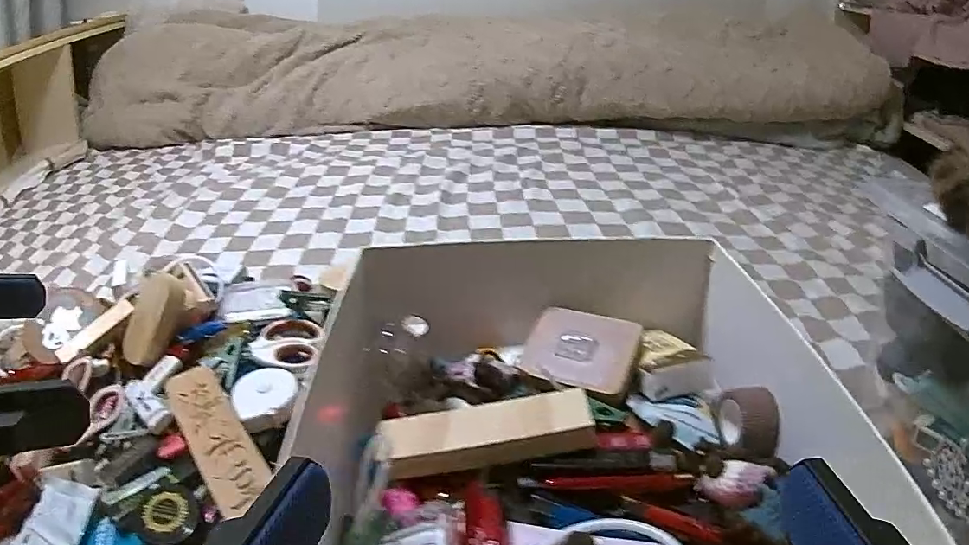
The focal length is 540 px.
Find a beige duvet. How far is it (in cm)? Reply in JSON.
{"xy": [484, 78], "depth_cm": 94.8}
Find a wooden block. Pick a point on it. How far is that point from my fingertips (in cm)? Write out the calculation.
Where the fingertips would meet: pixel (563, 457), depth ≈ 12.9 cm
Wooden block: pixel (484, 432), depth ≈ 28.5 cm
Forward = object depth - fingertip depth = 28.5 - 12.9 = 15.6 cm
Right of the fingertips ≈ -4.2 cm
Down from the fingertips ≈ 3.1 cm
Total distance = sqrt(forward^2 + right^2 + down^2) = sqrt(15.6^2 + (-4.2)^2 + 3.1^2) = 16.5 cm
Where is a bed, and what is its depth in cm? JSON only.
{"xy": [467, 199], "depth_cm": 70.6}
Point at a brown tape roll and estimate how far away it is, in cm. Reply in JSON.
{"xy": [748, 415], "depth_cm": 30.3}
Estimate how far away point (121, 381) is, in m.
0.347
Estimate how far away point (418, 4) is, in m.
1.121
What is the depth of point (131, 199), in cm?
66.9
